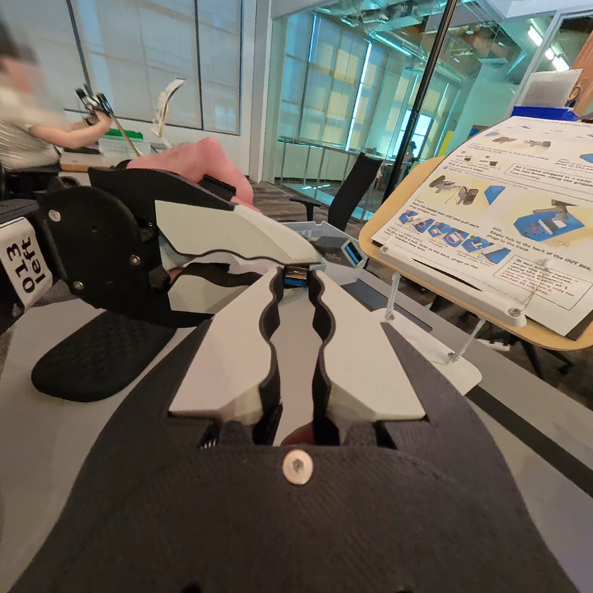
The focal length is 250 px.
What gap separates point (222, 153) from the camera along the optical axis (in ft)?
0.487

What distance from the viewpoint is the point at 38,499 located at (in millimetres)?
233

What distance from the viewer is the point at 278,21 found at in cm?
398.4

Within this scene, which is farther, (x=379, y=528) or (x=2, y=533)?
(x=2, y=533)

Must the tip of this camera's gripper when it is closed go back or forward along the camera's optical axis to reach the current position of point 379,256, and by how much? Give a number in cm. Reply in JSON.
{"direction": "forward", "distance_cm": 27.3}

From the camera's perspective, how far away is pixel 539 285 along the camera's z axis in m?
0.304

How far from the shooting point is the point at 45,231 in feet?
0.430

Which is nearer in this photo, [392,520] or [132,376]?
[392,520]

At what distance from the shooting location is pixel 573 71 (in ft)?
3.326

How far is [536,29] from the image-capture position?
9.939 feet

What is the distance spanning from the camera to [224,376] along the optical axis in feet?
0.238

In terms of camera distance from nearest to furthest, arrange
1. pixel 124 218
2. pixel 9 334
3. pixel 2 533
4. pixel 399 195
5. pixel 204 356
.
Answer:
pixel 204 356
pixel 124 218
pixel 2 533
pixel 399 195
pixel 9 334

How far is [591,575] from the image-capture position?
9.67 inches

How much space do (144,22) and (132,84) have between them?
2.533 ft

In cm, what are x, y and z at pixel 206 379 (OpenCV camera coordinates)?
(-2.6, 2.4, 7.2)

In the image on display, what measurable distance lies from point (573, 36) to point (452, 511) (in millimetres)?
5717

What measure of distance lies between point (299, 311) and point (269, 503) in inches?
19.37

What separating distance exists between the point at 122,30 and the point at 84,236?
17.567ft

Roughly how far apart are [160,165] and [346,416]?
6.45 inches

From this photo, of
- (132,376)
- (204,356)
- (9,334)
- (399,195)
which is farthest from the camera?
(9,334)

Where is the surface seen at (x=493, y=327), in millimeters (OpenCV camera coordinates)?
(1524, 242, 1922)

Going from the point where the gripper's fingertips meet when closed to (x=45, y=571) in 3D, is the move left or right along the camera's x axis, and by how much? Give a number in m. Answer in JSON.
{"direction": "left", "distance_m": 0.041}

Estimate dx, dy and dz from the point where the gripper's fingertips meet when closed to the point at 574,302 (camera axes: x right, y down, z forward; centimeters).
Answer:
(31.5, 2.1, 13.0)

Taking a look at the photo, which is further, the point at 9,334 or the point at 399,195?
the point at 9,334

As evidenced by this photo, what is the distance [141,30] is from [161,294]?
5422mm

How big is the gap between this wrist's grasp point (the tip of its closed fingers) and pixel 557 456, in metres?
0.473

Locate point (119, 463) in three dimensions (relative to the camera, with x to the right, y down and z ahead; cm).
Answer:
(-3.8, 3.6, 5.3)
